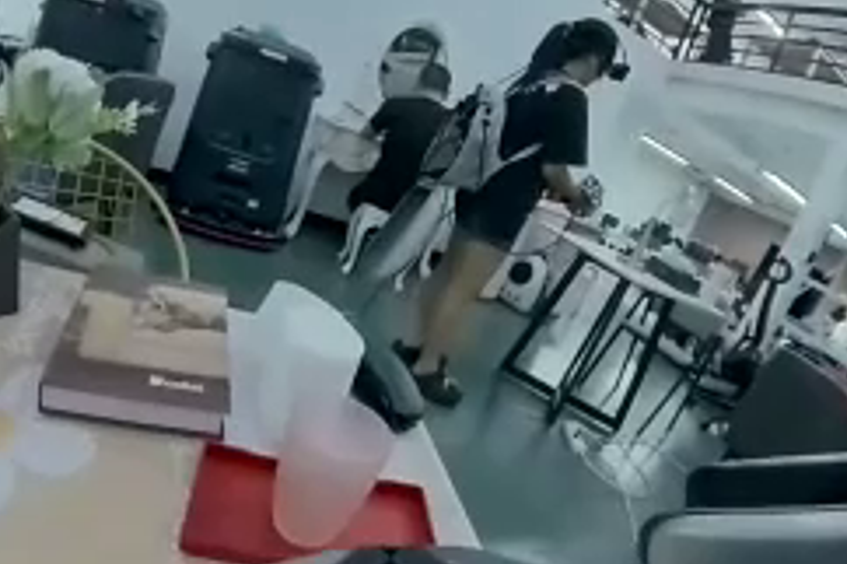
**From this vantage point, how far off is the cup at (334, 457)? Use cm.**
35.4 cm

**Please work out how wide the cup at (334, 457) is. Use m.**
0.067 m

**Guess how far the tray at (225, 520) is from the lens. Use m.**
0.360 m

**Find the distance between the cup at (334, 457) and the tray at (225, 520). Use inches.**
3.8 in

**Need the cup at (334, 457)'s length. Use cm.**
10.9 cm

